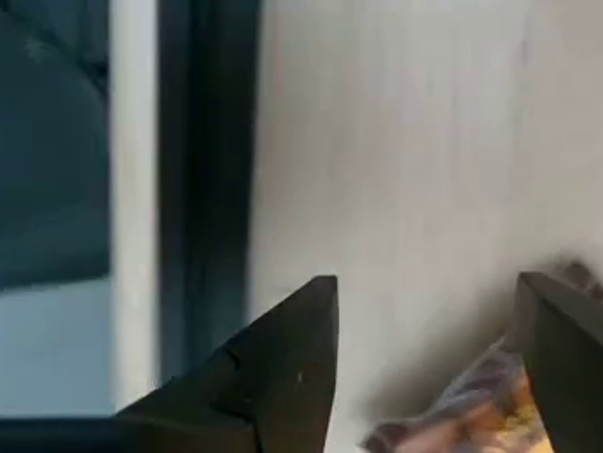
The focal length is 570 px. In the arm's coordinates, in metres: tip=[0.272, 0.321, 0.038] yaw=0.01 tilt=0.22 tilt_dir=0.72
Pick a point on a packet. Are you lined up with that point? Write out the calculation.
Packet: at (481, 432)
Where the gripper would land: (387, 236)
Error right in the image ≈ 0.022 m
Error up in the image ≈ -0.051 m
Image right, in the arm's axes = (cos(yaw), sin(yaw)) = (cos(0.01), sin(0.01)) = (1.000, 0.010)
Image up, in the arm's axes = (-sin(yaw), cos(yaw)) = (-0.010, 1.000)
Move = error right × image right + error up × image up = 0.022 × (1.000, 0.010) + (-0.051) × (-0.010, 1.000) = (0.023, -0.051) m
Target = tip + move = (0.272, 0.321) + (0.023, -0.051) = (0.295, 0.270) m
Distance to move = √(0.023² + (-0.051)²) = 0.056 m
Lined up (within 0.02 m)? 0.056 ≥ 0.02, so no
